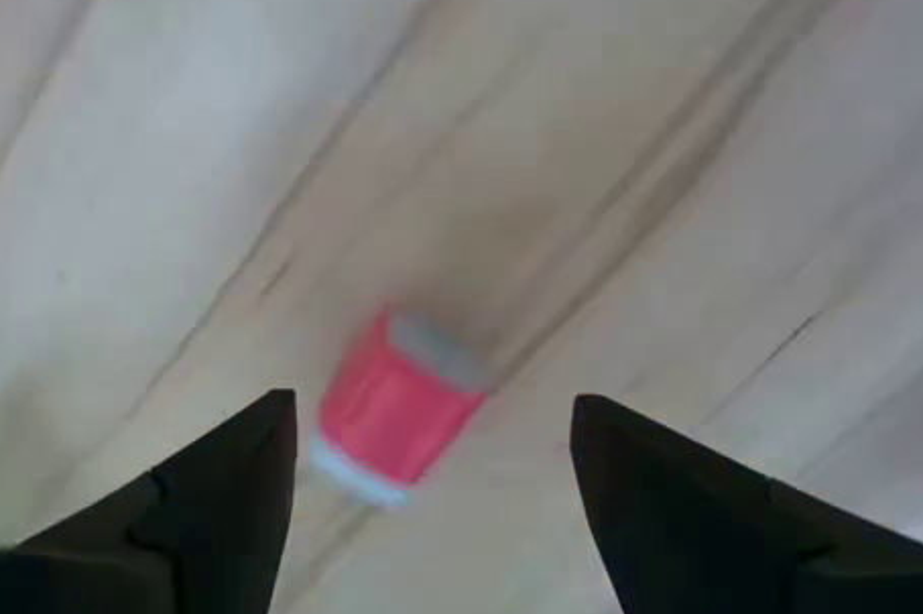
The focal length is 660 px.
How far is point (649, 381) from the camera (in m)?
0.169
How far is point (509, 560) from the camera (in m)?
0.194
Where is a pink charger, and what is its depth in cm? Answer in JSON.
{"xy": [407, 391], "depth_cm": 14.0}
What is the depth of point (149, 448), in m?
0.188
